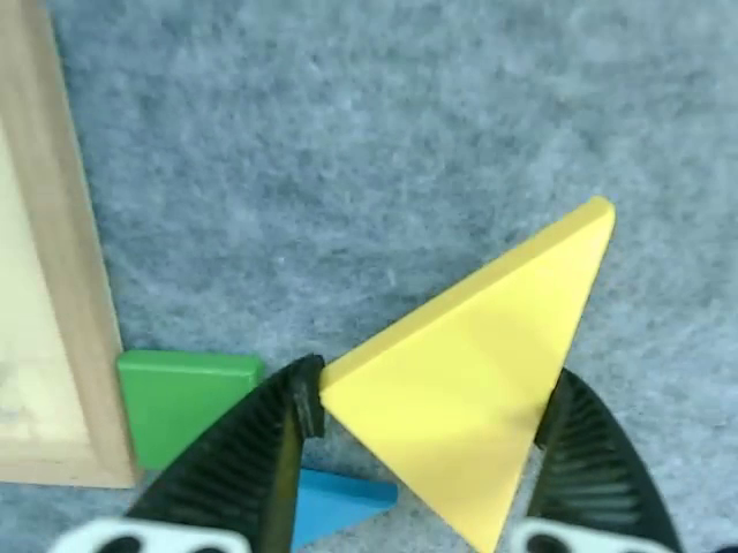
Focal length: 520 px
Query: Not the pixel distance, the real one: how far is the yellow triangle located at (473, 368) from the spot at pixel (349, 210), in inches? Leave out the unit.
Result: 1.8
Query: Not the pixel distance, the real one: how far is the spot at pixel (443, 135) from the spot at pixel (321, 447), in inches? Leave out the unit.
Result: 3.7
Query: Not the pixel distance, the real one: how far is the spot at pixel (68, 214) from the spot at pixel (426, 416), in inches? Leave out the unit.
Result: 3.5
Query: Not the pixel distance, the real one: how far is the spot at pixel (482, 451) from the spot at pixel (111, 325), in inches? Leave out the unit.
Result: 3.8
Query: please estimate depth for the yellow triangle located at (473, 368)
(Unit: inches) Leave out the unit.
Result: 4.2
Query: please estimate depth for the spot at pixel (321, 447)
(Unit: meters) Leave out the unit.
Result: 0.149
